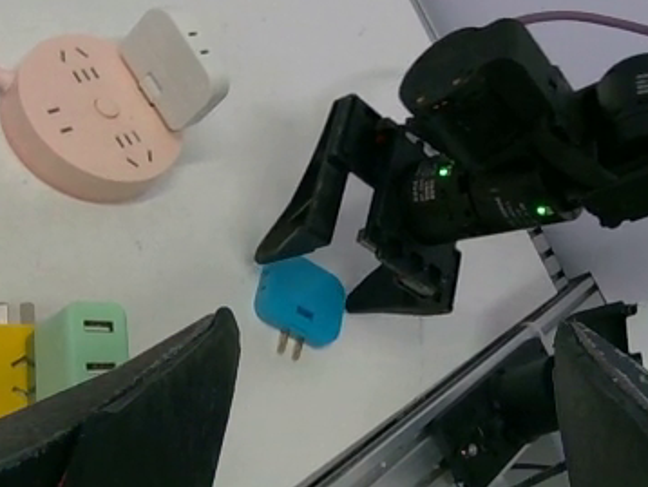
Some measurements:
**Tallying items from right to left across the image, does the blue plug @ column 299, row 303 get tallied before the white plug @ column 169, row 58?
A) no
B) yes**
B)

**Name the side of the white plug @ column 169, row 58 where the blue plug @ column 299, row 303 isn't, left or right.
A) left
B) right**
A)

